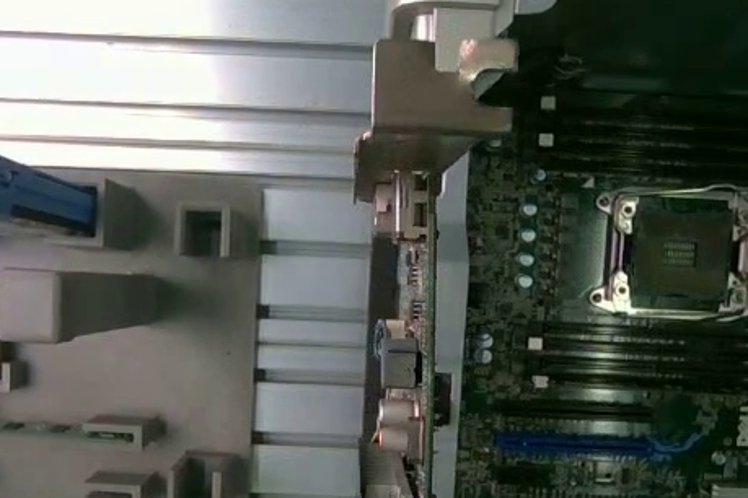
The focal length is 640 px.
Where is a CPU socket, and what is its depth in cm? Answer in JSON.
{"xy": [678, 243], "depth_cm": 37.2}
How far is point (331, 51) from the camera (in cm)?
38.4
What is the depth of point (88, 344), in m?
0.39
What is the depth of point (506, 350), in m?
0.38
